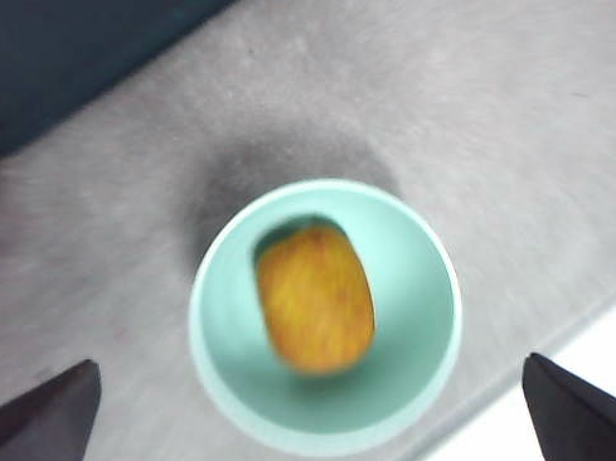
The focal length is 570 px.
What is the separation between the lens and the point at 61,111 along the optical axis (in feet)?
0.970

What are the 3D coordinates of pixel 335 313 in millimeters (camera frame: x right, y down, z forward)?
(13, 39, 271)

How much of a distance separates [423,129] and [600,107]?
102 mm

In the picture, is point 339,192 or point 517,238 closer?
point 339,192

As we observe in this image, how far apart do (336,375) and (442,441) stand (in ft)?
0.262

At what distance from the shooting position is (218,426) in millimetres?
309

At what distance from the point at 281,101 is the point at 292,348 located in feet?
0.430

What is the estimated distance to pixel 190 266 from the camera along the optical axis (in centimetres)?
30.6

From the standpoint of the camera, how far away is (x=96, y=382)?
12.3 cm

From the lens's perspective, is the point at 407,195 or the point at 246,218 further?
the point at 407,195

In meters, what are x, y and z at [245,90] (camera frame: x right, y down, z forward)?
(-0.034, -0.075, 0.307)

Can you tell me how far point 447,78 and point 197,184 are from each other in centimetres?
14.9

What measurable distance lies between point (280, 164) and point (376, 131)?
5.6 centimetres

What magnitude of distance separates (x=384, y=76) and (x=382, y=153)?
0.137ft

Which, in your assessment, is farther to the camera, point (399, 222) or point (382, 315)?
point (382, 315)

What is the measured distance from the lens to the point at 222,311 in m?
0.279

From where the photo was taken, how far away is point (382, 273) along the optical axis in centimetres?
30.3

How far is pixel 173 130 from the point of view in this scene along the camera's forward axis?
30.4 centimetres

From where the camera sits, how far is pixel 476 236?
0.319 m

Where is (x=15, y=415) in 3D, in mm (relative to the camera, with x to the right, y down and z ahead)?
(-49, 31, 97)

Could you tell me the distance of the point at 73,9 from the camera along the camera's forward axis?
29.5cm
